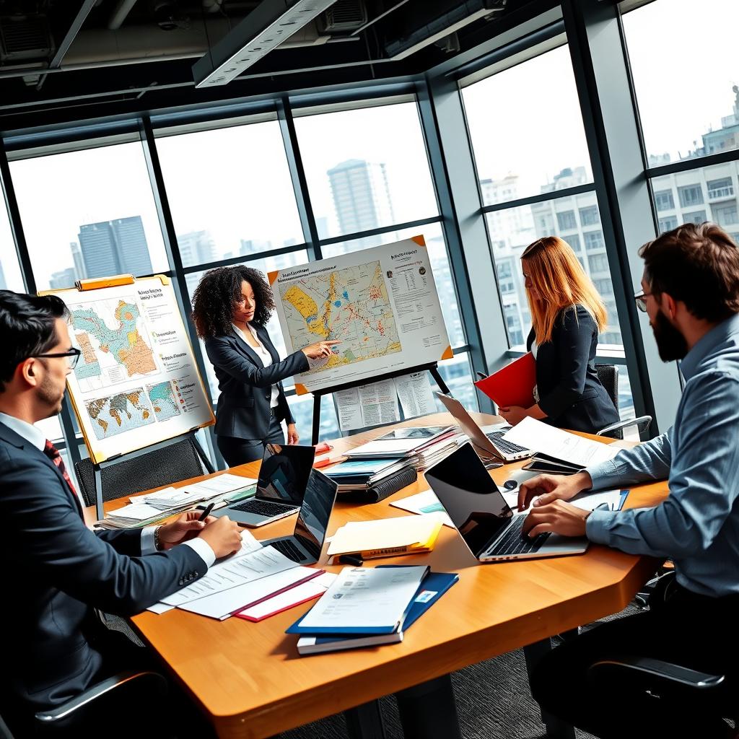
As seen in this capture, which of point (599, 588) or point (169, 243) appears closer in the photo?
point (599, 588)

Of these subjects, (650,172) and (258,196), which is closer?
(650,172)

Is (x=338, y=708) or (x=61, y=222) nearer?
(x=338, y=708)

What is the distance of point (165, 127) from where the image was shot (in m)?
5.50

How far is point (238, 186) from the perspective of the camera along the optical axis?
5801 millimetres

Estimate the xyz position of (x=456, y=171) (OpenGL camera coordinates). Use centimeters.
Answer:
(68, 155, -615)

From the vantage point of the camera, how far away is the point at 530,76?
544 cm

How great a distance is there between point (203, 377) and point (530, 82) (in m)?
3.07

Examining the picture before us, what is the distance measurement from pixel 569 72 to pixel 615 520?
13.4ft

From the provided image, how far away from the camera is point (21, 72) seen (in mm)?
4387

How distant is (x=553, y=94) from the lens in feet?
17.3

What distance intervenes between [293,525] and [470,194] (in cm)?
431

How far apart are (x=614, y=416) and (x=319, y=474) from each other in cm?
190

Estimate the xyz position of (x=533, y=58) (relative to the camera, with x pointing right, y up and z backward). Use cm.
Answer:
(112, 212, -538)

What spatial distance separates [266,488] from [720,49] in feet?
11.1

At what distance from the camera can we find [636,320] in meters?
4.81

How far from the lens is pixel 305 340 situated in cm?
447

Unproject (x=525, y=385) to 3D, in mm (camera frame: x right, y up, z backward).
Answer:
(714, -71, -3596)

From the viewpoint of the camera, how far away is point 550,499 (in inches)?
81.5

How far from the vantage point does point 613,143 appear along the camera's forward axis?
4.71m

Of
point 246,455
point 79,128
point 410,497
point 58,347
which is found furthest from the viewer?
point 79,128

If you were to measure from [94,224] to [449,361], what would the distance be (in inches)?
113

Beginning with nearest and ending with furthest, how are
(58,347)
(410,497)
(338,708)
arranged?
(338,708), (58,347), (410,497)
